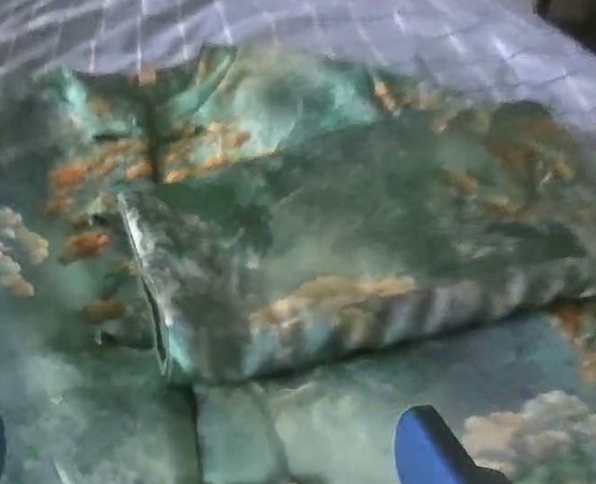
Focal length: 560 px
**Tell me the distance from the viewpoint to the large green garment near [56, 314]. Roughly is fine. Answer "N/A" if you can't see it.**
approx. 30 cm

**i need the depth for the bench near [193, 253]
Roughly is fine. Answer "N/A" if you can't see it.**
N/A

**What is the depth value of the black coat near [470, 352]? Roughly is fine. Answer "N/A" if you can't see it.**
N/A

